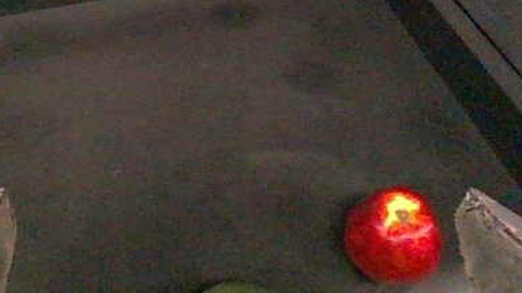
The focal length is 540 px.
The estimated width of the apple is 77 millimeters.
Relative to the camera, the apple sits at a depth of 436 millimeters.
